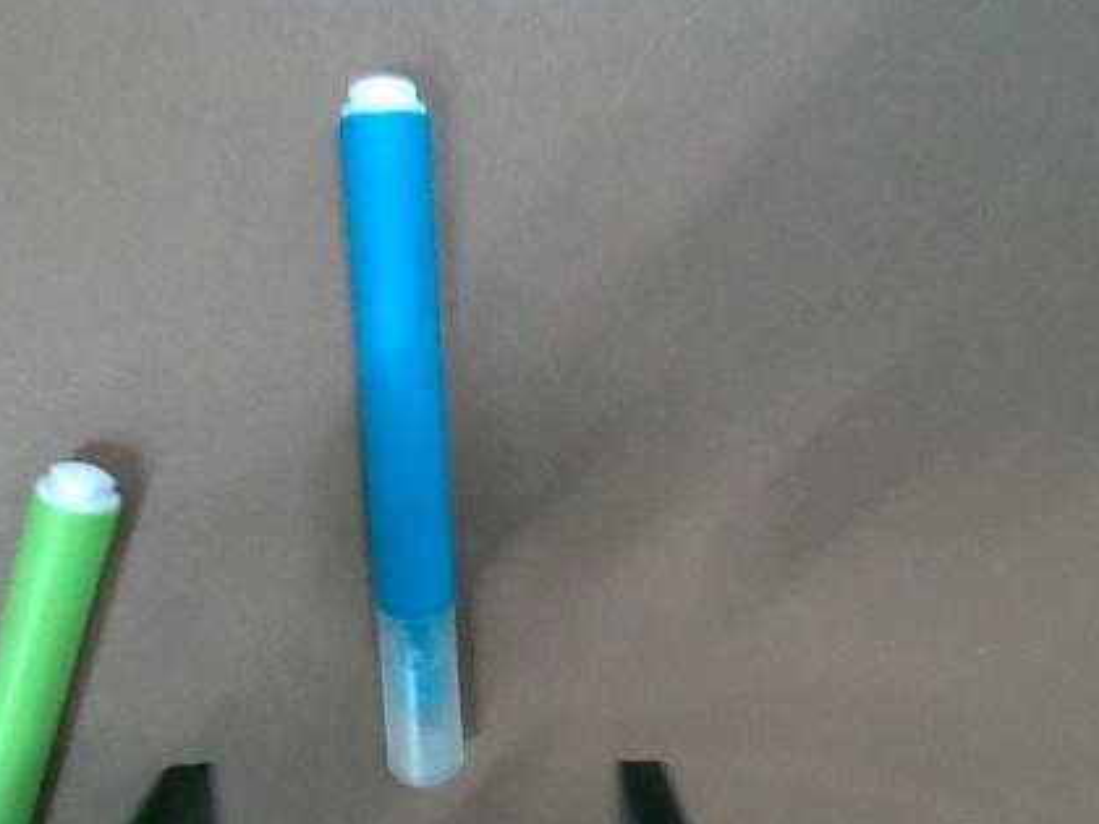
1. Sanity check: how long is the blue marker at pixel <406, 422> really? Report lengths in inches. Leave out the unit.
5.4
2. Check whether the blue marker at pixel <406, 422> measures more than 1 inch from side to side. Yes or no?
No.
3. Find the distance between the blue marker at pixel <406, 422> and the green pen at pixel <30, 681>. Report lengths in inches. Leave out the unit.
3.3
